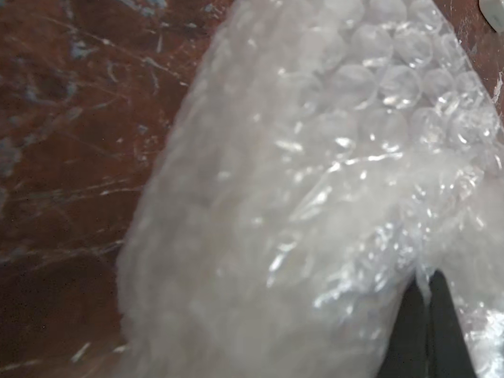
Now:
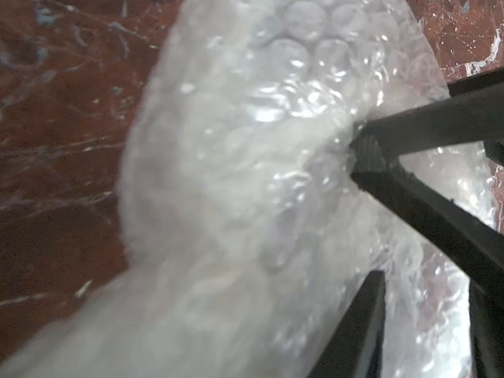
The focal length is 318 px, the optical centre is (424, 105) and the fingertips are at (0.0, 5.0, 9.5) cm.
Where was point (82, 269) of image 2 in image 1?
[81, 330]
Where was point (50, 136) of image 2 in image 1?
[68, 178]
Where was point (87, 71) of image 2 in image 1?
[115, 108]
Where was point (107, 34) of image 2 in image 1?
[139, 69]
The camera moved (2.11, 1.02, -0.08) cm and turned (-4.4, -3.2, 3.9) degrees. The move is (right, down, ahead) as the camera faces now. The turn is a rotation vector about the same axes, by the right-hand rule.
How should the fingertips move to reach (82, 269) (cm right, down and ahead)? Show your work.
Same point in image 1: (81, 330)
Lens distortion: small
Without the rotation = (81, 330) rotated by (4.4, 3.2, -3.9) degrees = (146, 304)
Disparity in x = 146 − 82 = 64 px
Pixels from centre = 146 − 424 = -278 px
Depth = (focal length × move right − pixels from centre × move ahead) ÷ disparity = (318 × 2.11 − (-278) × (-0.08)) ÷ 64 = (670.98 − 22.24) ÷ 64 = 648.74 ÷ 64 = 10.1 cm
Right of the camera ≈ -10.9 cm
Down from the camera ≈ 4.9 cm
From the fingertips = (right, down, depth) − fingertips = (-10.9, 4.9, 10.1) − (0.0, 5.0, 9.5) = (-10.9, -0.1, 0.6) cm
Is that point where the fingertips would close? no
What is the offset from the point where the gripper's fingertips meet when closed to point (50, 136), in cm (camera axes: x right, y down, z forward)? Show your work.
Same point in image 1: (68, 178)
Lens distortion: small
Without the rotation = (68, 178) rotated by (4.4, 3.2, -3.9) degrees = (115, 171)
Disparity in x = 115 − 50 = 65 px
Pixels from centre = 115 − 424 = -309 px
Depth = (focal length × move right − pixels from centre × move ahead) ÷ disparity = (318 × 2.11 − (-309) × (-0.08)) ÷ 65 = (670.98 − 24.72) ÷ 65 = 646.26 ÷ 65 = 9.9 cm
Right of the camera = (x − centre x) × depth ÷ focal length = (50 − 424) × 9.9 ÷ 318 = -11.6 cm
Down from the camera = (y − centre y) × depth ÷ focal length = (136 − 105) × 9.9 ÷ 318 = 1.0 cm
From the fingertips = (right, down, depth) − fingertips = (-11.6, 1.0, 9.9) − (0.0, 5.0, 9.5) = (-11.6, -4.0, 0.4) cm
Is that point where the fingertips would close? no
